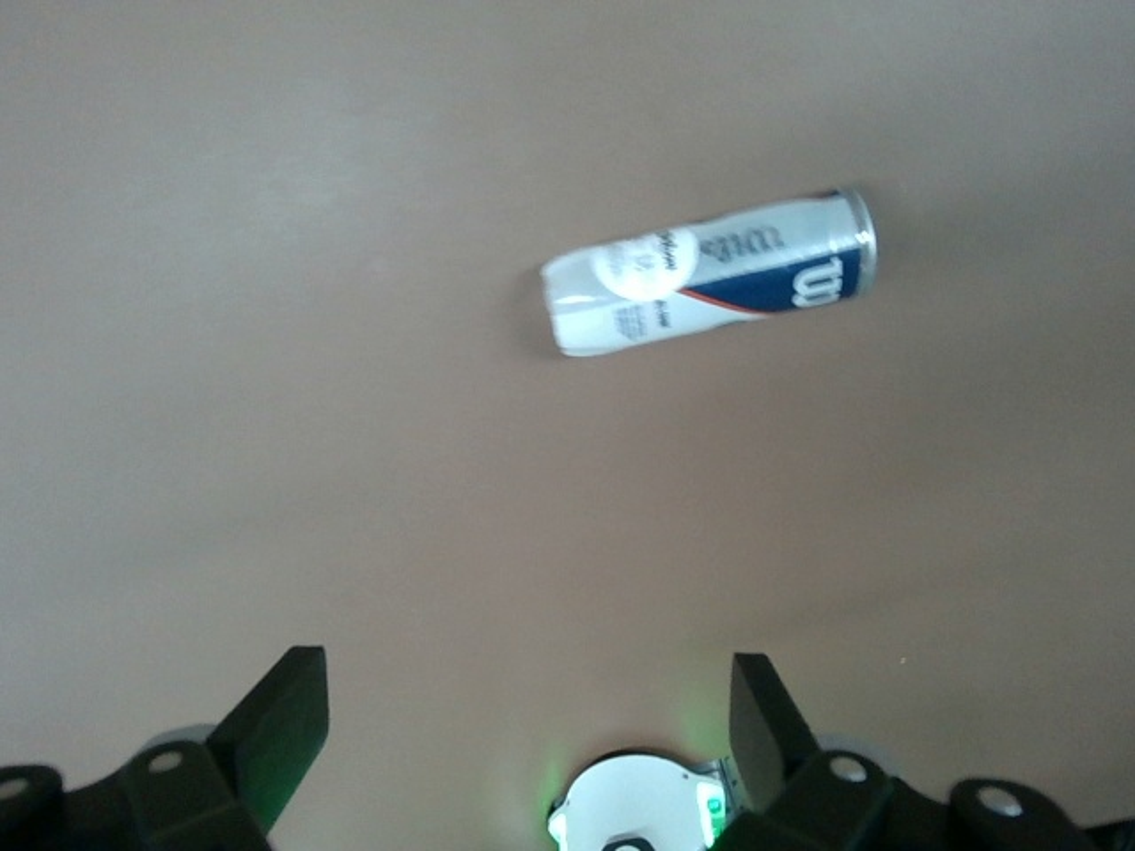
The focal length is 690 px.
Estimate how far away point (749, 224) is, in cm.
45.5
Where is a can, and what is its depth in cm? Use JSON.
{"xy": [802, 252], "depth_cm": 44.5}
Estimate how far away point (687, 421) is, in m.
0.565
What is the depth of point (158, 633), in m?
0.647
